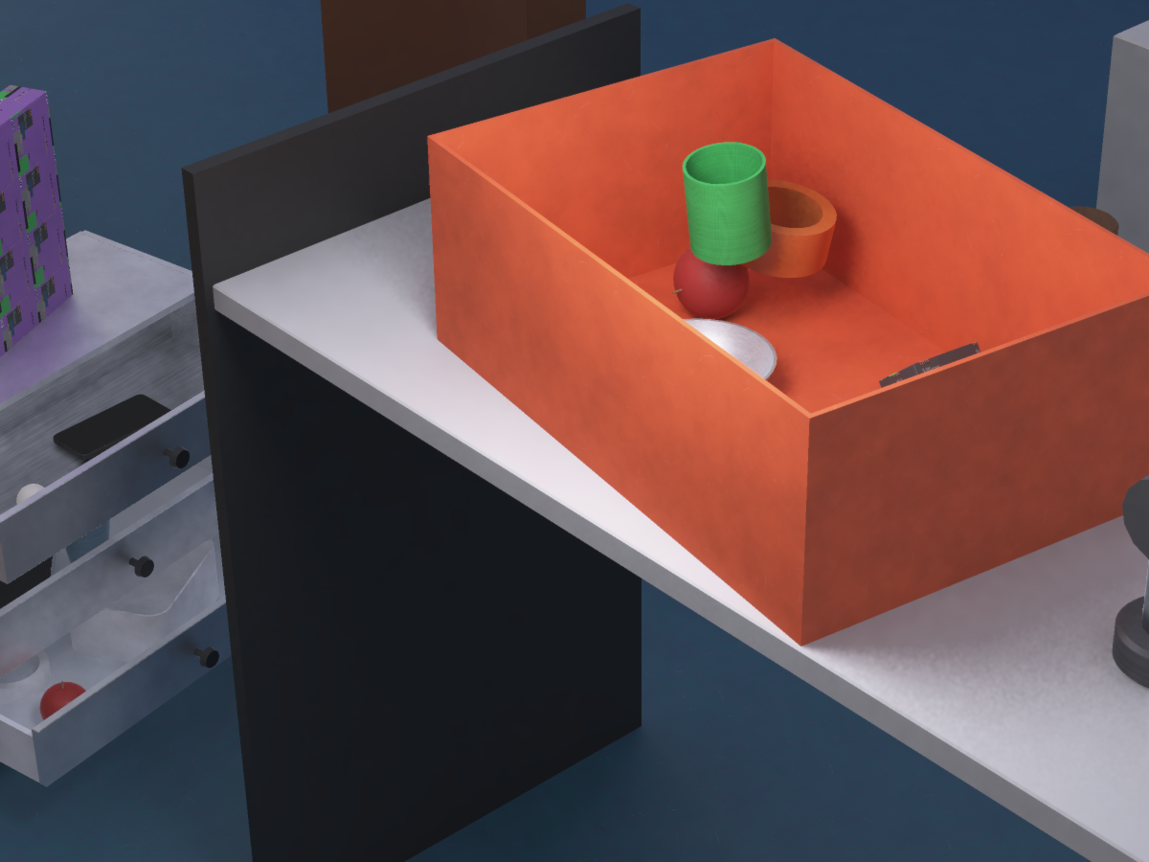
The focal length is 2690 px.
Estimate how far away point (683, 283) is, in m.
2.62
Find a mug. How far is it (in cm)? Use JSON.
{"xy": [727, 203], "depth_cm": 247.8}
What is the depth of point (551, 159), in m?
2.60
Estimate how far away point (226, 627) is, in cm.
346.1
